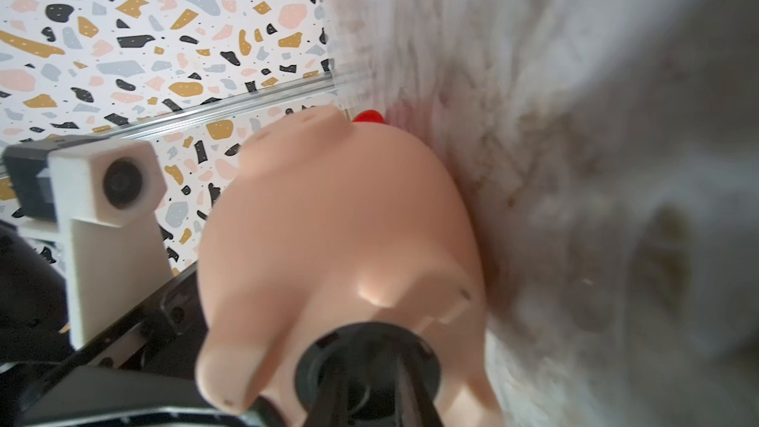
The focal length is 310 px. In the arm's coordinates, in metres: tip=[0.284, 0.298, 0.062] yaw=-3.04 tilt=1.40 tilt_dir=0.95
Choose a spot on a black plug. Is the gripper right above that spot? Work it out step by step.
Black plug: pixel (366, 372)
Going straight down, the gripper lands at: (373, 373)
Offset right in the picture ≈ -0.001 m
Offset up in the picture ≈ 0.006 m
Picture right, in the arm's axes = (cos(yaw), sin(yaw)) = (cos(-3.04), sin(-3.04)) = (-0.995, -0.101)
Picture up, in the arm's axes = (-sin(yaw), cos(yaw)) = (0.101, -0.995)
Move = offset right * picture right + offset up * picture up = -0.001 * (-0.995, -0.101) + 0.006 * (0.101, -0.995) = (0.002, -0.006) m
Goal = tip + move = (0.284, 0.298) + (0.002, -0.006) = (0.286, 0.292) m
Length of the move = sqrt(0.002^2 + (-0.006)^2) = 0.006 m
Lined up (within 0.02 m)? 0.006 < 0.02, so yes
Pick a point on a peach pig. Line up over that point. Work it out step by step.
Peach pig: pixel (342, 232)
Going straight down, the gripper lands at: (373, 373)
Offset right in the picture ≈ -0.037 m
Offset up in the picture ≈ 0.024 m
Picture right, in the arm's axes = (cos(yaw), sin(yaw)) = (cos(-3.04), sin(-3.04)) = (-0.995, -0.101)
Picture up, in the arm's axes = (-sin(yaw), cos(yaw)) = (0.101, -0.995)
Move = offset right * picture right + offset up * picture up = -0.037 * (-0.995, -0.101) + 0.024 * (0.101, -0.995) = (0.039, -0.020) m
Goal = tip + move = (0.284, 0.298) + (0.039, -0.020) = (0.323, 0.278) m
Length of the move = sqrt(0.039^2 + (-0.020)^2) = 0.044 m
Lined up before the move (within 0.02 m)? 0.044 >= 0.02, so no
